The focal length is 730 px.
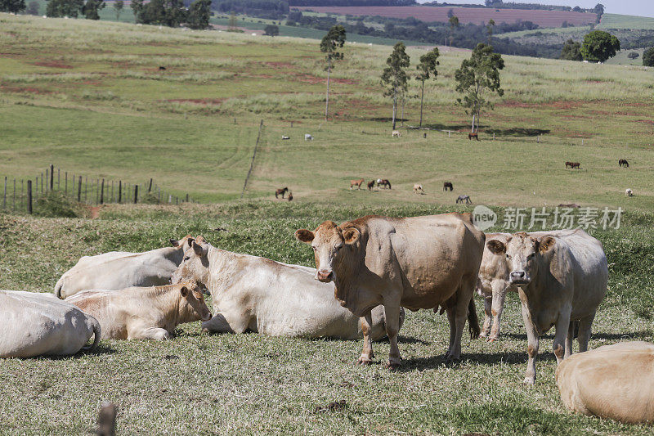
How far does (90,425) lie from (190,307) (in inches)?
239

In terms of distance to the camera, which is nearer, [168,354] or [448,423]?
[448,423]

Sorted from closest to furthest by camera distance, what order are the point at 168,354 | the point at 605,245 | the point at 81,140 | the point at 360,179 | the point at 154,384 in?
the point at 154,384, the point at 168,354, the point at 605,245, the point at 360,179, the point at 81,140

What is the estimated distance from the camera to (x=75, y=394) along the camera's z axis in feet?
31.7

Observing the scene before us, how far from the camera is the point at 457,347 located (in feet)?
39.6

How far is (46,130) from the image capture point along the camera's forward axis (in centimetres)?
7444

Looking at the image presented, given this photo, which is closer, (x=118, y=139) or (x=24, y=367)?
(x=24, y=367)

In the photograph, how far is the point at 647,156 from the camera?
75.1 metres

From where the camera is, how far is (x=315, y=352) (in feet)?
41.0

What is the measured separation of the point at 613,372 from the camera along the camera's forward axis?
27.4 ft

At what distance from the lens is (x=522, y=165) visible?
69.5 metres

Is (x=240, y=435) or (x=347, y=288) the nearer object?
(x=240, y=435)

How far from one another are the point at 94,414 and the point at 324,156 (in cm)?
6477

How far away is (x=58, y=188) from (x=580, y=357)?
44188mm

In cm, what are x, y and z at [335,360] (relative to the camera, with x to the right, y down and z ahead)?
(14, 231, 1189)

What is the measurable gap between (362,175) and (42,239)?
43907 mm

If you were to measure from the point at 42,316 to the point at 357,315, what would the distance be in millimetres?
4983

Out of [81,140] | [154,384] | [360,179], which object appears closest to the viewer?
[154,384]

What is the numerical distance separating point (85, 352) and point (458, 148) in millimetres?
69571

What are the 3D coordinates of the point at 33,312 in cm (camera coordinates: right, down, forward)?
(-465, 151, 1160)

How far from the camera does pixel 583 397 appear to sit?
8445mm

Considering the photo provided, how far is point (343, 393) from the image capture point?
31.9ft

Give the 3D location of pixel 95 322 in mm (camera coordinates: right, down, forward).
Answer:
(-3953, 1785, 12461)
